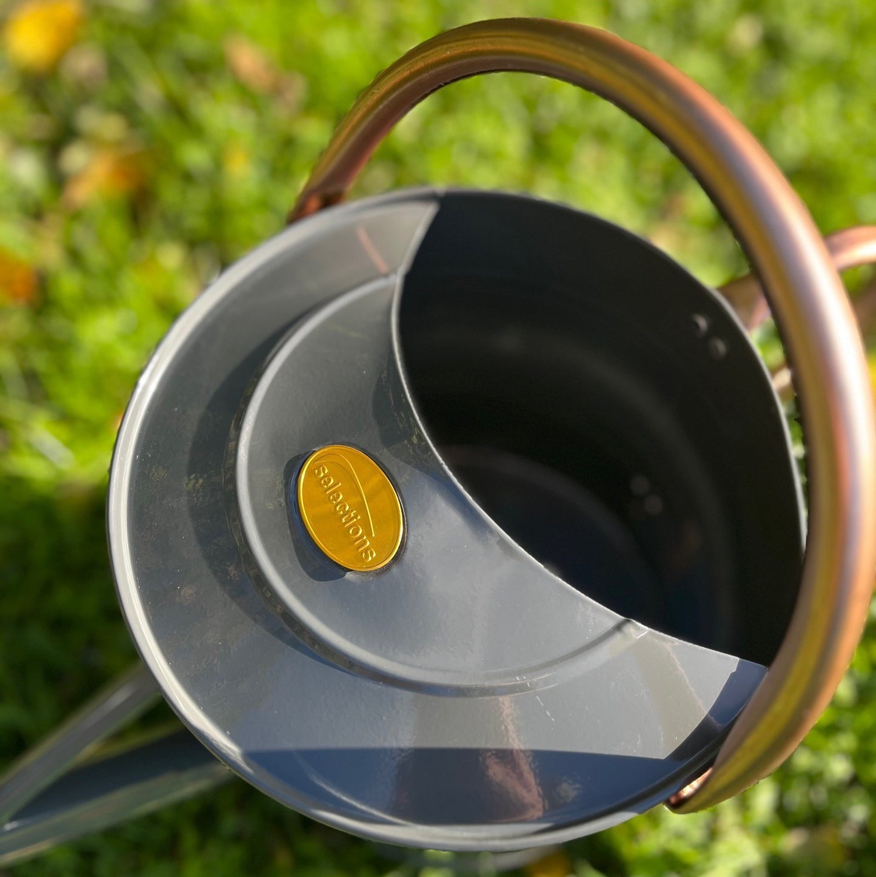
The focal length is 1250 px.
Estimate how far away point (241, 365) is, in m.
0.382
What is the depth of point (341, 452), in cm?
36.5
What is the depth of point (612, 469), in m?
0.498
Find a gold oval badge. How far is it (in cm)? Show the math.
Pixel: (350, 507)
Edges: (318, 450), (381, 566)
Span in pixels = √((381 − 318)² + (566 − 450)²) = 132 px
Actual span ≈ 3.8 cm
Distance = focal length × actual span ÷ span in pixels = 1250 × 3.8 ÷ 132 = 36.0 cm
